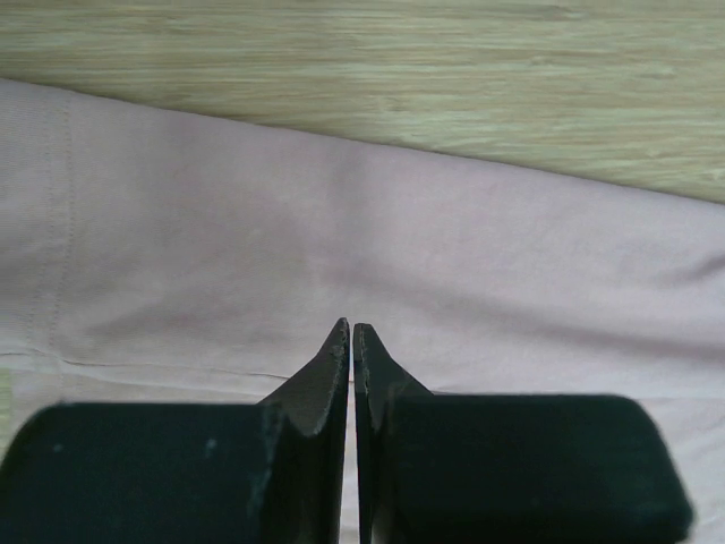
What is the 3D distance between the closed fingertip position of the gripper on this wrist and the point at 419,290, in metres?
0.061

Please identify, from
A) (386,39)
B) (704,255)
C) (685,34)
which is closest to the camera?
(386,39)

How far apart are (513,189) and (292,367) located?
127 mm

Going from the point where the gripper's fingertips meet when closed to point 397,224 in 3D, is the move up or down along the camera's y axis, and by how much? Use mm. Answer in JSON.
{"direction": "up", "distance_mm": 39}

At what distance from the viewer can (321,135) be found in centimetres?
17.6

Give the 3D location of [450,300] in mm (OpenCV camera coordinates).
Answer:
(40, 12, 206)

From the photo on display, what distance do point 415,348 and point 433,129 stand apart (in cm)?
9.9

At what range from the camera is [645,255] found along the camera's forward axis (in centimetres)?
21.7

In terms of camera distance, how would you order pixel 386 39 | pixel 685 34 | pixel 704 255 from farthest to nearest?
pixel 704 255, pixel 685 34, pixel 386 39

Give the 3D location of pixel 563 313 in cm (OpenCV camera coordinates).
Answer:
(9.9, 1.9, 21.9)

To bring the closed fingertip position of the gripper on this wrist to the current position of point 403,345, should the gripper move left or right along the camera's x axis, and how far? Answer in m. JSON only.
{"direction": "right", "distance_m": 0.022}

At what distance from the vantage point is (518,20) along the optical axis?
177mm

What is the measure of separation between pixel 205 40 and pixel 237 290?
96 mm

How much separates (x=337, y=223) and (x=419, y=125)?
5.3 centimetres

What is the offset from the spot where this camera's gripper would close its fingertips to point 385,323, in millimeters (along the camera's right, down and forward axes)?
(13, 4, 55)

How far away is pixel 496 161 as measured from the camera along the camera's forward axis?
192 millimetres

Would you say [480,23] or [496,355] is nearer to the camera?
[480,23]

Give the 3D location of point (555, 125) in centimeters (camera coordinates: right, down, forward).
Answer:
(8.3, -6.5, 19.2)

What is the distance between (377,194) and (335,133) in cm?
3.0

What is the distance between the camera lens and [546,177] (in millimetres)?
198

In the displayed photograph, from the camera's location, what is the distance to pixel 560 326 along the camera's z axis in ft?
0.725

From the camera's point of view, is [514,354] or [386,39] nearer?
[386,39]

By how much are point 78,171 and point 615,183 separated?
0.227m

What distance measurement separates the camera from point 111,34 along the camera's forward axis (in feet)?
0.507

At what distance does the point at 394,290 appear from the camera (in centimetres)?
20.0

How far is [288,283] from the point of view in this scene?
19.0 centimetres

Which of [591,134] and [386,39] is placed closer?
[386,39]
